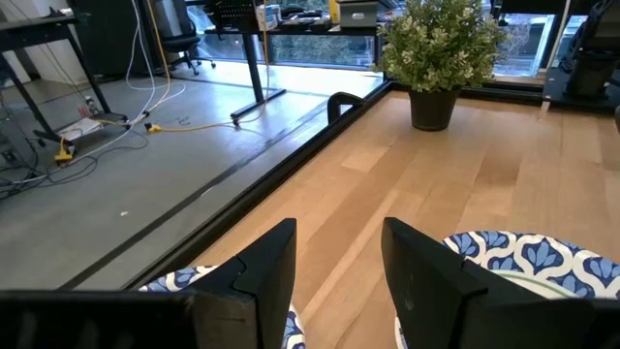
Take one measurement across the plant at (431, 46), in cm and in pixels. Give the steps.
True size ≈ 16.3 cm
Endpoints: (384, 46), (497, 46)
Size in pixels = 497 − 384 = 113 px
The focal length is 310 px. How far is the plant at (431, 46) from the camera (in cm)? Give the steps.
Distance = focal length × true size / size in pixels = 310 × 16.3 / 113 = 44.7 cm
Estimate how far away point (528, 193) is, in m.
0.394
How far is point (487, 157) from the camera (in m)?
0.471
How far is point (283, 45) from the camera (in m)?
3.720
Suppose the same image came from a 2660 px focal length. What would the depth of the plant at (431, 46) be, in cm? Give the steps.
Distance = focal length × true size / size in pixels = 2660 × 16.3 / 113 = 383.7 cm
